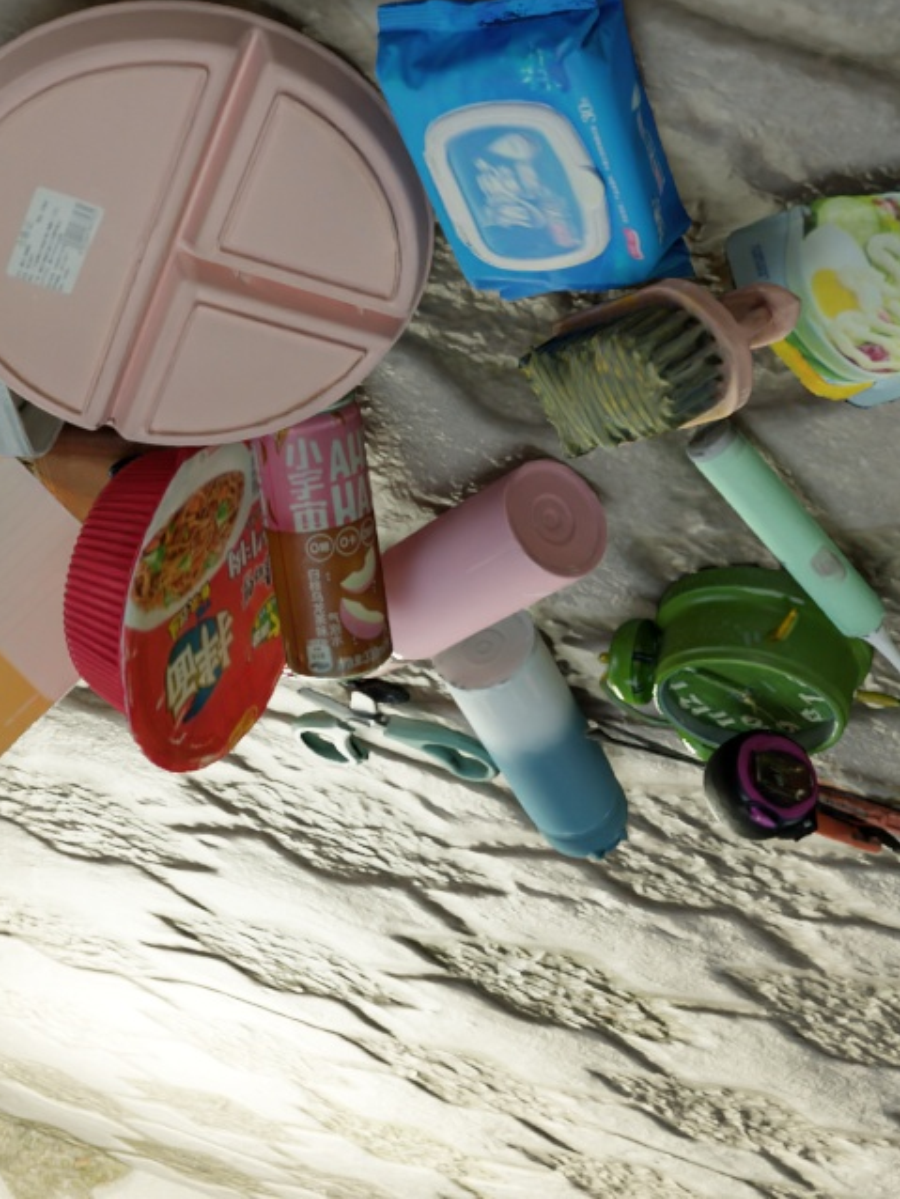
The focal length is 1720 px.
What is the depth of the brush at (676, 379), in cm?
71.1
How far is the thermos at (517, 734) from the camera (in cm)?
106.1
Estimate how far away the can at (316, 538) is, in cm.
88.5
